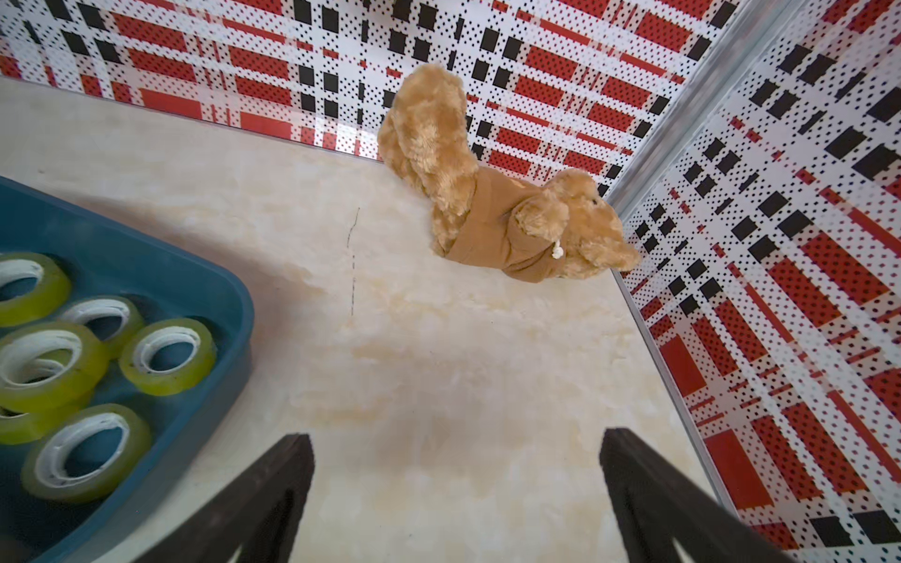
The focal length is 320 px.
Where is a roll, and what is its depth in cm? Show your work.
Location: (157, 382)
Edge pixels: (155, 322), (180, 392)
Span in the image = sqrt((180 - 155)**2 + (392 - 322)**2) = 74 px
Real span ~ 5.2 cm
Distance = focal length * real span / span in the image = 320 * 5.2 / 74 = 22.5 cm
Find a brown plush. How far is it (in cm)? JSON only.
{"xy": [505, 224], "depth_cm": 33.0}
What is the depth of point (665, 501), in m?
0.07
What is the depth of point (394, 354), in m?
0.30
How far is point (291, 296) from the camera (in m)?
0.31
